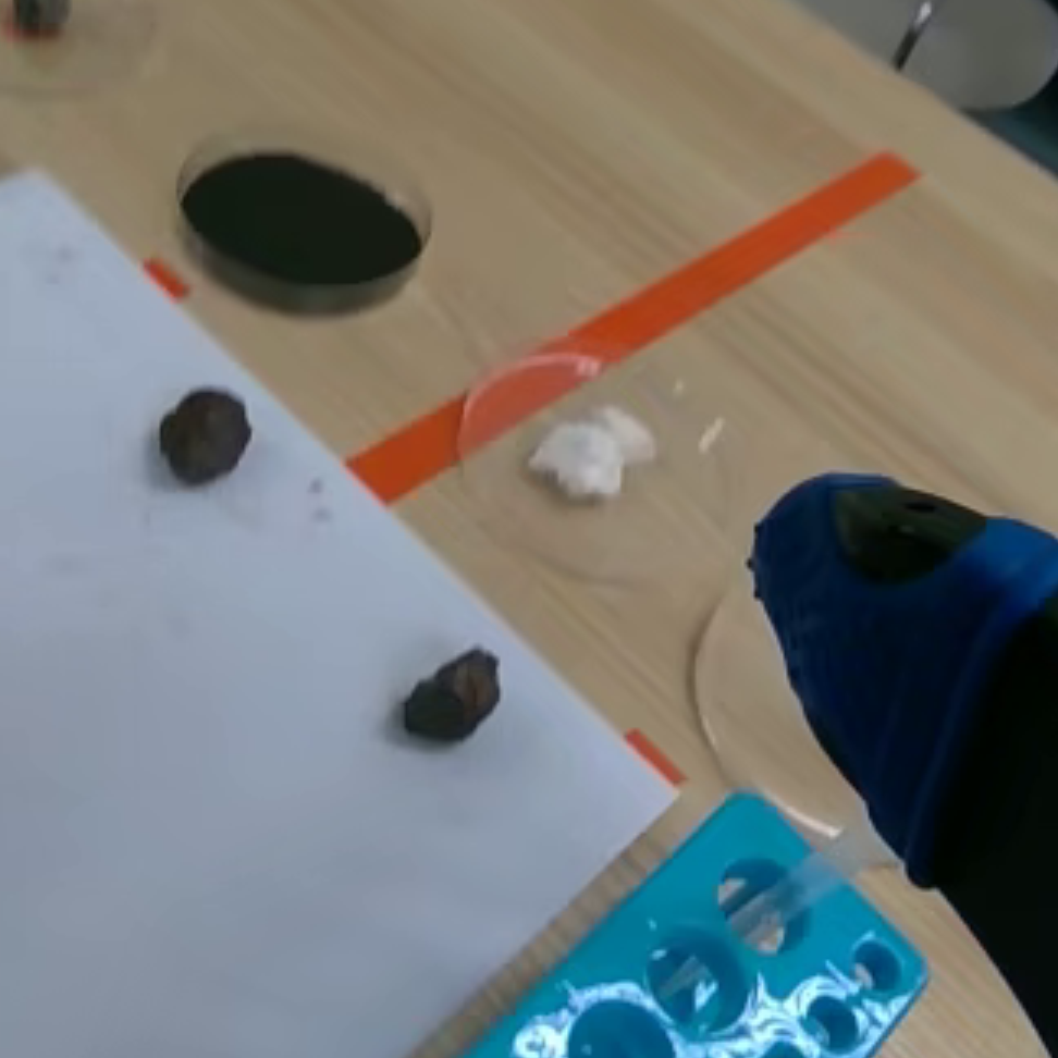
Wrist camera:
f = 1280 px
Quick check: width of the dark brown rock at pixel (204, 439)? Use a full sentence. The width of the dark brown rock at pixel (204, 439) is 2.6cm.
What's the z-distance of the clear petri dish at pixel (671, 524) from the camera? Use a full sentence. The clear petri dish at pixel (671, 524) sits 40.0cm from the camera.
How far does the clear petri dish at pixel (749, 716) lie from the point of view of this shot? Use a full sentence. The clear petri dish at pixel (749, 716) lies at roughly 36.2cm from the camera.
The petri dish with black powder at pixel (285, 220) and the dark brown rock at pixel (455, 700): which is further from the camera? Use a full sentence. Of the petri dish with black powder at pixel (285, 220) and the dark brown rock at pixel (455, 700), the more distant from the viewpoint is the petri dish with black powder.
